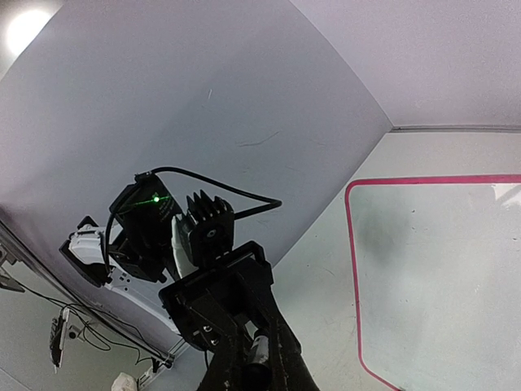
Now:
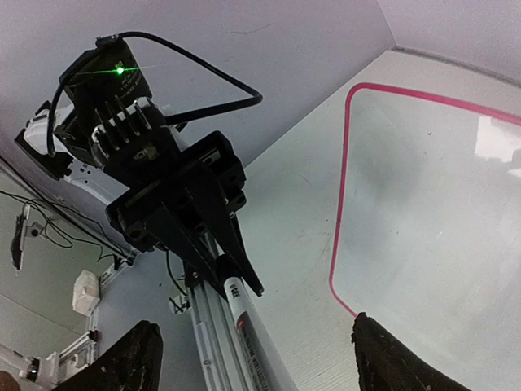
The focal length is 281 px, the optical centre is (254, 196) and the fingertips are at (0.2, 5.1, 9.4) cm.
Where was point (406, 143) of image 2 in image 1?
[398, 223]
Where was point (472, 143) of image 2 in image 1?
[449, 210]
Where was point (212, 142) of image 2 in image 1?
[249, 249]
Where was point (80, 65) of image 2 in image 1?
[125, 197]
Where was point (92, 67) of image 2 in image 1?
[134, 198]
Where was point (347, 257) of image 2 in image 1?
[371, 333]
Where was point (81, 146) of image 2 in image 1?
[133, 263]
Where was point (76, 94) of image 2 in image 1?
[124, 219]
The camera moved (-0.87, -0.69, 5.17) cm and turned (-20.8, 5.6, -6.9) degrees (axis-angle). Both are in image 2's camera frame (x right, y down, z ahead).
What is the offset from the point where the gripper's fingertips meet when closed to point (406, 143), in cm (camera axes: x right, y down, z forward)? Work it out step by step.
In image 1: (398, 223)
Lens distortion: too large to triangulate
Estimated depth ≈ 20.5 cm
Right of the camera ≈ 12.5 cm
Down from the camera ≈ -4.4 cm
Offset = (right, down, depth) - fingertips = (12.5, -4.4, 20.5) - (0.2, 5.1, 9.4) = (12.3, -9.5, 11.1) cm
If I closed now, would that point be between the fingertips? no
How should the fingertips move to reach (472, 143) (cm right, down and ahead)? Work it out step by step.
In image 1: (449, 210)
Lens distortion: too large to triangulate
Estimated depth ≈ 15.3 cm
Right of the camera ≈ 15.2 cm
Down from the camera ≈ -3.7 cm
Offset = (right, down, depth) - fingertips = (15.2, -3.7, 15.3) - (0.2, 5.1, 9.4) = (15.0, -8.8, 5.9) cm
If I closed now, would that point be between the fingertips? no
